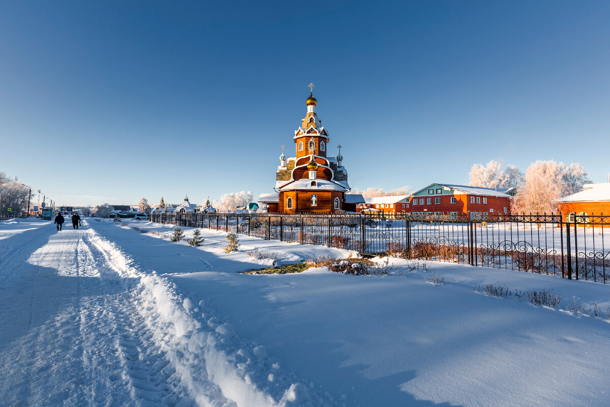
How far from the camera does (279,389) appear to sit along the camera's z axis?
219 centimetres

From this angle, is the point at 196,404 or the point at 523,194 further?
the point at 523,194

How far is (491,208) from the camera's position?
4238 centimetres

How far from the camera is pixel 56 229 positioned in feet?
80.4

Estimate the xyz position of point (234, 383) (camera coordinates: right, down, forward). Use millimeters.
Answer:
(-634, 1612, 2287)

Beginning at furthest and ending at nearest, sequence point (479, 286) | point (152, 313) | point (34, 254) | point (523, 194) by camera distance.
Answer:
point (523, 194), point (34, 254), point (479, 286), point (152, 313)

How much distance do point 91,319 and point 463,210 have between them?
151 ft

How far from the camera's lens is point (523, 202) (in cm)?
3488

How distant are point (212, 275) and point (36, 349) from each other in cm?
316

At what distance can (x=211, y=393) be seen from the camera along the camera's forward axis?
2.33 meters

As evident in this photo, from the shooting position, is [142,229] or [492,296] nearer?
[492,296]

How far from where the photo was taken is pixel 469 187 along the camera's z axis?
143 ft

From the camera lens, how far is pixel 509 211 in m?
43.6

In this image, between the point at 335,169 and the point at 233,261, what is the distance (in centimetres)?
2955

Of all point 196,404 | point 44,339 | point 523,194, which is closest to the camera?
point 196,404

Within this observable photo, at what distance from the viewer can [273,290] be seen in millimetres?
4926

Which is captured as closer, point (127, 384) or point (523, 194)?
point (127, 384)

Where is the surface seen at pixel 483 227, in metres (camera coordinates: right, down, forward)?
(19.94, 2.70, 28.55)

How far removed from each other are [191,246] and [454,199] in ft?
136

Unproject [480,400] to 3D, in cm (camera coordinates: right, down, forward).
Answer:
(146, 164, 213)

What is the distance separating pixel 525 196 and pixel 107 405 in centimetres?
4506

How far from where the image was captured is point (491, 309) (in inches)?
155

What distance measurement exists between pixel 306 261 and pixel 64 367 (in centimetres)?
682
